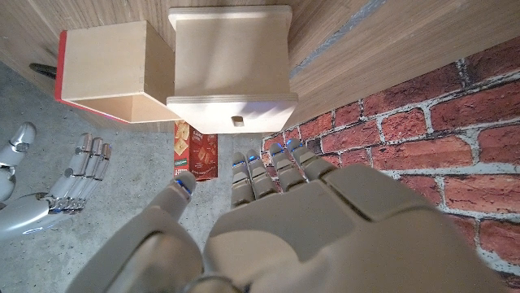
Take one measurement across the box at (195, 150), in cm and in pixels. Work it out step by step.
Real size ≈ 12.4 cm
Endpoints: (174, 150), (217, 150)
Size in pixels = 217 − 174 = 43 px
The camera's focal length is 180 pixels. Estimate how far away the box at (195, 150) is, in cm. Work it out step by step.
Depth = focal length × real size / size in pixels = 180 × 12.4 / 43 = 51.9 cm
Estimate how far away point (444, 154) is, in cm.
35.3
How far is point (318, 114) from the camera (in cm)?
62.6
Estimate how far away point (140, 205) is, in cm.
68.2
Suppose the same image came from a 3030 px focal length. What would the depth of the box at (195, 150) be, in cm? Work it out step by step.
Depth = focal length × real size / size in pixels = 3030 × 12.4 / 43 = 873.8 cm
